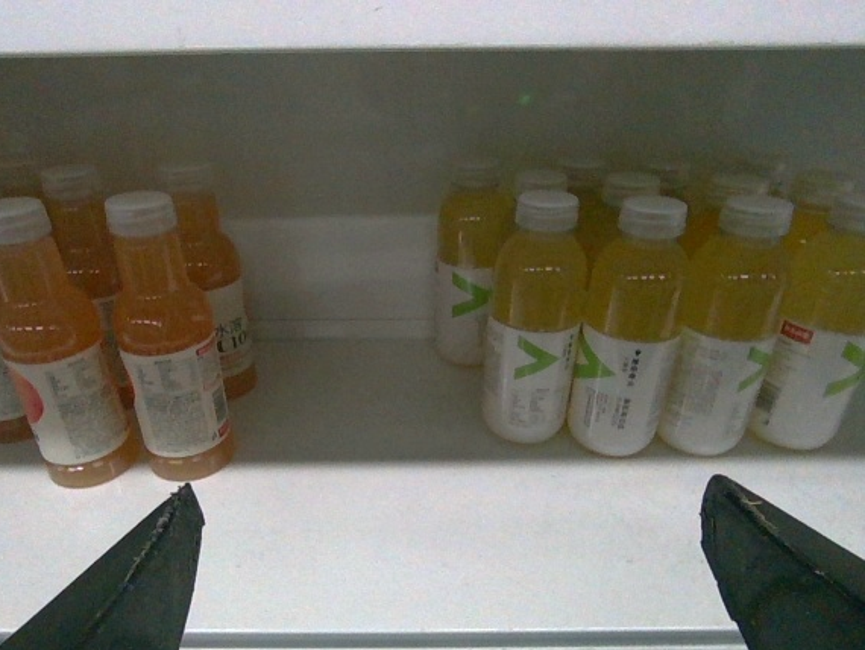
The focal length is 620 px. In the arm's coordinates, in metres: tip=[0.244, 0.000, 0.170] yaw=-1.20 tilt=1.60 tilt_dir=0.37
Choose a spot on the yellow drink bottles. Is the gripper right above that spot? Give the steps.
Yellow drink bottles: pixel (622, 319)
Where the gripper would land: below the picture
Offset right in the picture ≈ 0.142 m
Offset up in the picture ≈ 0.288 m
Picture right, in the arm's axes = (cos(yaw), sin(yaw)) = (cos(-1.20), sin(-1.20)) = (0.362, -0.932)
Picture up, in the arm's axes = (-sin(yaw), cos(yaw)) = (0.932, 0.362)
Move = offset right × picture right + offset up × picture up = 0.142 × (0.362, -0.932) + 0.288 × (0.932, 0.362) = (0.320, -0.028) m
Goal = tip + move = (0.244, 0.000) + (0.320, -0.028) = (0.564, -0.028) m
Distance to move = √(0.320² + (-0.028)²) = 0.321 m
Lined up (within 0.02 m)? 0.321 ≥ 0.02, so no
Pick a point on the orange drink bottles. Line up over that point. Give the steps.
Orange drink bottles: pixel (93, 336)
Where the gripper would land: below the picture
Offset right in the picture ≈ -0.202 m
Offset up in the picture ≈ 0.283 m
Picture right, in the arm's axes = (cos(yaw), sin(yaw)) = (cos(-1.20), sin(-1.20)) = (0.362, -0.932)
Picture up, in the arm's axes = (-sin(yaw), cos(yaw)) = (0.932, 0.362)
Move = offset right × picture right + offset up × picture up = -0.202 × (0.362, -0.932) + 0.283 × (0.932, 0.362) = (0.191, 0.291) m
Goal = tip + move = (0.244, 0.000) + (0.191, 0.291) = (0.435, 0.291) m
Distance to move = √(0.191² + 0.291²) = 0.348 m
Lined up before the move (within 0.02 m)? 0.348 ≥ 0.02, so no
